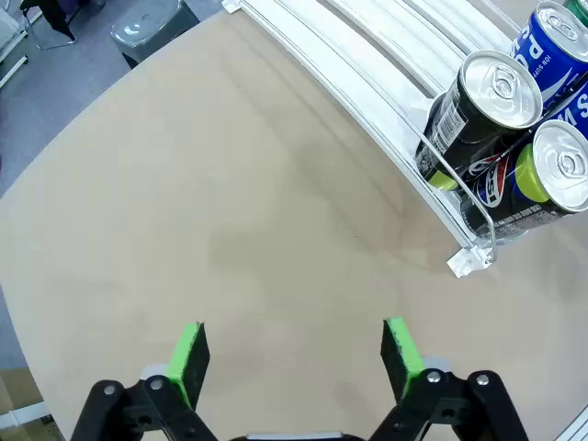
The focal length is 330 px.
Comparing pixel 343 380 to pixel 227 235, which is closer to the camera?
pixel 343 380

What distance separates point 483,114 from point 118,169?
12.51 inches

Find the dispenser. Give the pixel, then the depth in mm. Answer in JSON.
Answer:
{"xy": [386, 87], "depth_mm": 278}

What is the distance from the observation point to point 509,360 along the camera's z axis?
22.8 cm

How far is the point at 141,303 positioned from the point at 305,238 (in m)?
0.161

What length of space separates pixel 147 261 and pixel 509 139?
29.4 cm

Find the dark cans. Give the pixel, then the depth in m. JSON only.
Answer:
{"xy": [486, 109], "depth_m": 0.144}

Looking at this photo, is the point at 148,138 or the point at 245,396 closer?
the point at 245,396

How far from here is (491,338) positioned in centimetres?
23.4

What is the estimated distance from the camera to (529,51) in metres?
0.151

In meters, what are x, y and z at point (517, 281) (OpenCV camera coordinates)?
(0.192, 0.051, 0.239)

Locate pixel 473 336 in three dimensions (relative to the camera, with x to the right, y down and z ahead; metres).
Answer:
(0.148, 0.095, 0.237)

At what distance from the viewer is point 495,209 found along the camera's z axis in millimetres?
183

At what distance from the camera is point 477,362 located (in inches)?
9.13

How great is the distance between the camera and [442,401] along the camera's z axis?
0.311ft

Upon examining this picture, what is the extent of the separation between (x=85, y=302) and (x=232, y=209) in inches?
7.16

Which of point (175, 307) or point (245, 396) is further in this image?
point (175, 307)

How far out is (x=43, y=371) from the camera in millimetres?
270

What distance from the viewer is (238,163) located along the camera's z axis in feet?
0.940
